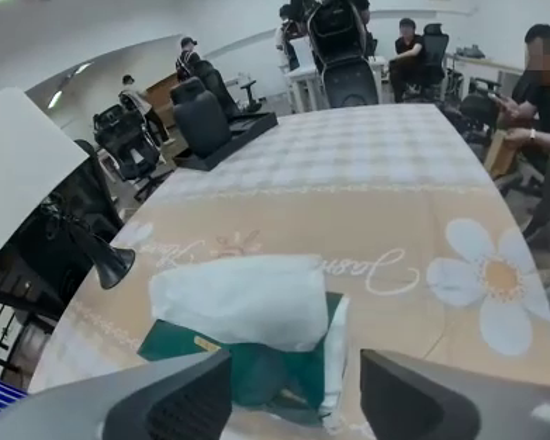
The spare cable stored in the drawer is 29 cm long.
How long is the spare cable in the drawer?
29 cm
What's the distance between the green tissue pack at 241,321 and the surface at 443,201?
Approximately 12.4 in.
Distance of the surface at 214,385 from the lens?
Approximately 2.6 in.
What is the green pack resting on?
the tablecloth
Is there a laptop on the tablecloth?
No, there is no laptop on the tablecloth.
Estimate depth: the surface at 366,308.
Approximately 7.4 in.
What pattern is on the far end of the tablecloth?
a checked pattern
